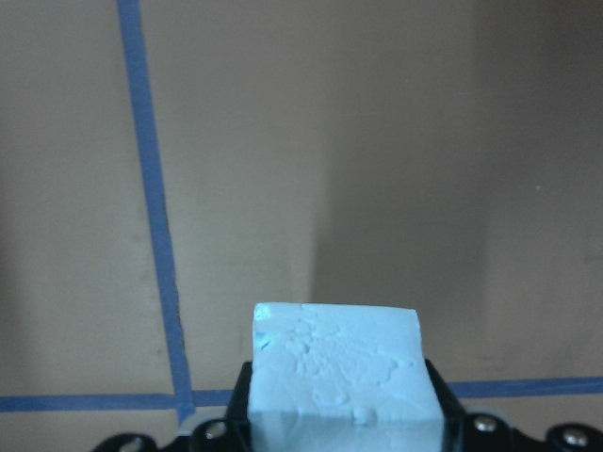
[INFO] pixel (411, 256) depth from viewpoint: 21.5 centimetres
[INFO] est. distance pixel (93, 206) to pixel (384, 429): 17.2 centimetres
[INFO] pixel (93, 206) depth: 21.8 centimetres
